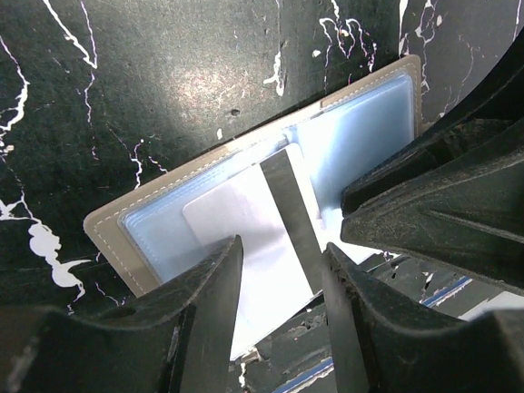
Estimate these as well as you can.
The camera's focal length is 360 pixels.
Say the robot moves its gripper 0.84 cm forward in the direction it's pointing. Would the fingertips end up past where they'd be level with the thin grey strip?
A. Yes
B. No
B
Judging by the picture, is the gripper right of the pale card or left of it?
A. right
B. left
A
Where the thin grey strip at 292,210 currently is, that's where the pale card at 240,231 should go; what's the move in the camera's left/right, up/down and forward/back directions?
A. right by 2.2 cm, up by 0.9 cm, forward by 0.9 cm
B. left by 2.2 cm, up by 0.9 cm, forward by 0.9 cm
A
